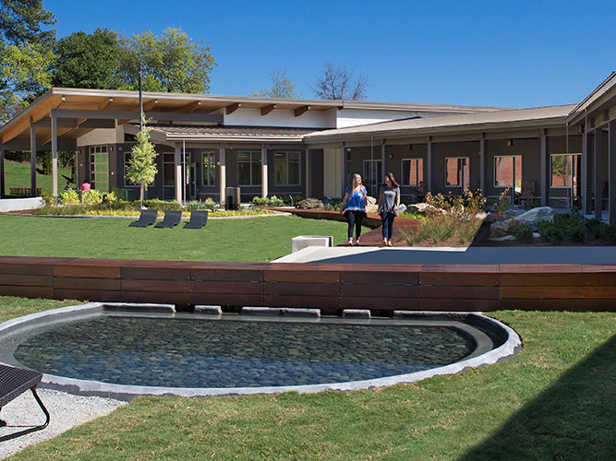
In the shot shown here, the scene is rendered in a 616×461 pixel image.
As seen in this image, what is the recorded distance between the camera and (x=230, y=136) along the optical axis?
32.3 m

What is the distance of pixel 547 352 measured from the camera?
6.93m

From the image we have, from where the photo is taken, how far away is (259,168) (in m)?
36.4

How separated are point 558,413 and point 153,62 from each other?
7007 centimetres

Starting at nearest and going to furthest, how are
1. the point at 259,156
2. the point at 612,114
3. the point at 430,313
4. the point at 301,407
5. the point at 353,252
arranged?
the point at 301,407
the point at 430,313
the point at 353,252
the point at 612,114
the point at 259,156

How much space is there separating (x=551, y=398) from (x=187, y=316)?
5.11m

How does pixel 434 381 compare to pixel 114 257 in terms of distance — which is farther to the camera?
pixel 114 257

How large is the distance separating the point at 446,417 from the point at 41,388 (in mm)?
3167

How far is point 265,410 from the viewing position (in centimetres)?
545

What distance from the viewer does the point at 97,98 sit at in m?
32.8

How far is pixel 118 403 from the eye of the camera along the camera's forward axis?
5788mm

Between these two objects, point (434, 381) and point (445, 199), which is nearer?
point (434, 381)

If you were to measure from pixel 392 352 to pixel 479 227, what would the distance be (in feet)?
35.6

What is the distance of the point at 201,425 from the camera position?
5144 millimetres

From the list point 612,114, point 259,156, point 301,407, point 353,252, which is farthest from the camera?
point 259,156

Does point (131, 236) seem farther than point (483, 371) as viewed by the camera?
Yes

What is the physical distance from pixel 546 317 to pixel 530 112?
20.3 meters

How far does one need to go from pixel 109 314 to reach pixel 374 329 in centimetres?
331

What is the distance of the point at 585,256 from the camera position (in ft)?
43.1

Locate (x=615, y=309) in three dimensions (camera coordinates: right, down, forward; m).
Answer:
(3.29, 0.84, 8.55)

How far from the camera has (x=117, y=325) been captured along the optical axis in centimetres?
913

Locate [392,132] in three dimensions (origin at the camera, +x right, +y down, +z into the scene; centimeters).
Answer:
(312, -361, 2933)

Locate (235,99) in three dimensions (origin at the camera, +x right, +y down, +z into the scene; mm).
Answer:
(-3241, -5923, 35967)
